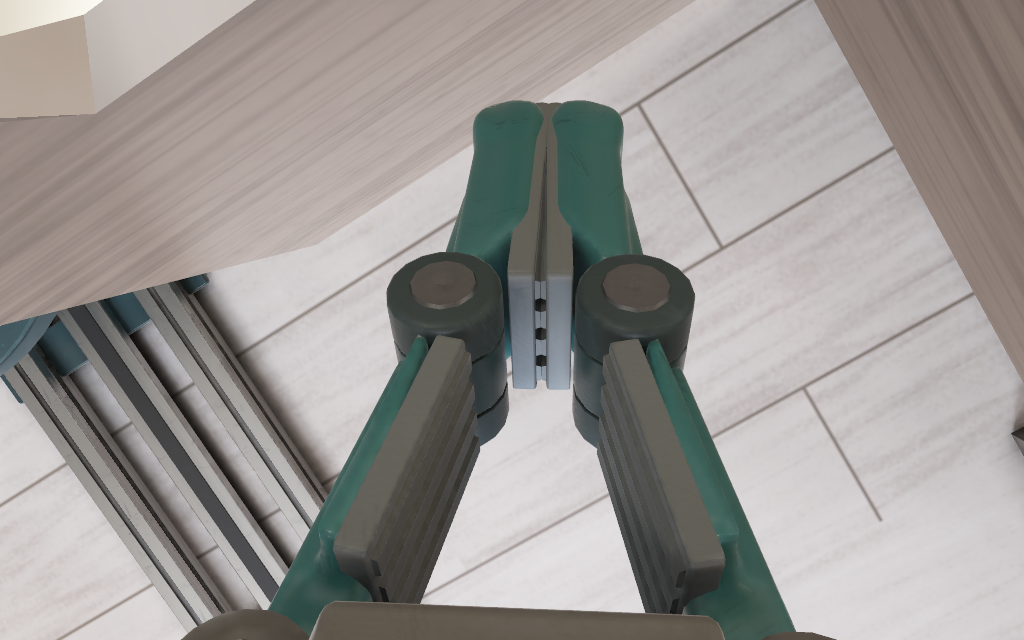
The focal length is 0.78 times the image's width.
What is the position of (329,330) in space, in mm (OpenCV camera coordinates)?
(-223, 13, 985)

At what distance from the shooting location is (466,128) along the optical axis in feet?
2.197

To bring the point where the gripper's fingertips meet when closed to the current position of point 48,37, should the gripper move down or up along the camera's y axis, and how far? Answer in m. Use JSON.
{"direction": "up", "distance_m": 0.020}

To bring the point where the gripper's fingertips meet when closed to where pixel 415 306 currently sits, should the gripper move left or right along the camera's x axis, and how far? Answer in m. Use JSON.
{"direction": "left", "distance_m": 0.018}

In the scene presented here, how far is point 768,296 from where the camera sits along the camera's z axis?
94.1cm

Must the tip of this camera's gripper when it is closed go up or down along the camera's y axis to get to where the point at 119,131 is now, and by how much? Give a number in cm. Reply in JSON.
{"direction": "up", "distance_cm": 3.6}

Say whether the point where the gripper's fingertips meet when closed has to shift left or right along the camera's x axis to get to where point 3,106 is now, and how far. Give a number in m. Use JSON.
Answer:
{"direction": "left", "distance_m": 0.084}

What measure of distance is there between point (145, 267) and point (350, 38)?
0.225 meters

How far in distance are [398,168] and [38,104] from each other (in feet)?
1.770

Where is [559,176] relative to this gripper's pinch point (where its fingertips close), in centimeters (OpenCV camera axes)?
(0.1, -0.3, -1.5)

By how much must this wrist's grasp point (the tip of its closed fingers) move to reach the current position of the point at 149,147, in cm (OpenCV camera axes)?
(-12.4, -3.8, 12.9)

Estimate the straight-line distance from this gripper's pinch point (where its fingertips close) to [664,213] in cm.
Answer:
82.3

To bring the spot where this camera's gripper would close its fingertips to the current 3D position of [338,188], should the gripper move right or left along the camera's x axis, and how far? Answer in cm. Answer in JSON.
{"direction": "left", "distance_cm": 12.9}

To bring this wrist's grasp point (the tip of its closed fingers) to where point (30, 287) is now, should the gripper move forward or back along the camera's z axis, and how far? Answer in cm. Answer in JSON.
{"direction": "forward", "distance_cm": 20.4}

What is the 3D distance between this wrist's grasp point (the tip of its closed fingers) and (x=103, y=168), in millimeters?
185

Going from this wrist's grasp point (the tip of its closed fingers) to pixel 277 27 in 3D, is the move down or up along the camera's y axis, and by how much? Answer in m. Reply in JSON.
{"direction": "up", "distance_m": 0.065}

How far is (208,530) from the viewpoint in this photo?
1.014 meters

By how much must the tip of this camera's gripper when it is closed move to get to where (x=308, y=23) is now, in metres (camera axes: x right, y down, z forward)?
(-0.067, -0.071, 0.108)

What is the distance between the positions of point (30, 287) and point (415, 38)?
192 mm

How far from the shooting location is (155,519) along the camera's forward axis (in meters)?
1.027
